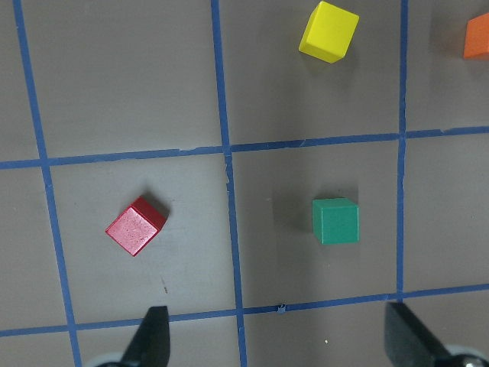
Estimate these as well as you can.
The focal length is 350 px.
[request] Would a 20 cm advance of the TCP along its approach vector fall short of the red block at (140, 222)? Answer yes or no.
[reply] Yes.
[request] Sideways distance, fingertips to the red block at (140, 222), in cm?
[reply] left 14.5
